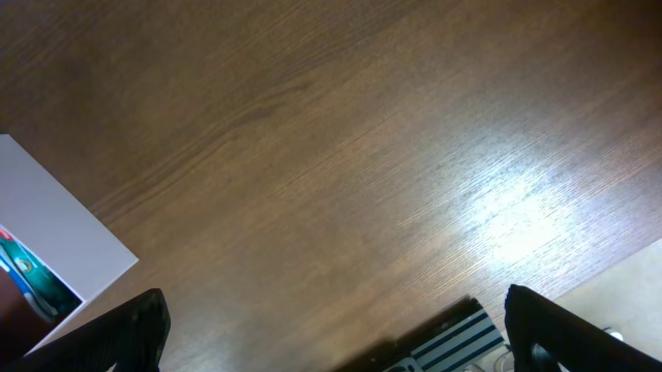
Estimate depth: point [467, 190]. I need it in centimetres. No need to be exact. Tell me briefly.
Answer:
Roughly 38cm.
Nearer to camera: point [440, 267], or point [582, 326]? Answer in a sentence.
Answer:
It's point [582, 326].
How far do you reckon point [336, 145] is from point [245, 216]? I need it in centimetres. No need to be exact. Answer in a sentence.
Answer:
My estimate is 13cm.
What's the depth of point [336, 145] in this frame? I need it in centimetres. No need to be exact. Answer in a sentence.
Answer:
Point [336, 145] sits about 37cm away.
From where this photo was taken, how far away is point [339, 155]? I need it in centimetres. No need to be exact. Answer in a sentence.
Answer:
The depth is 37cm.
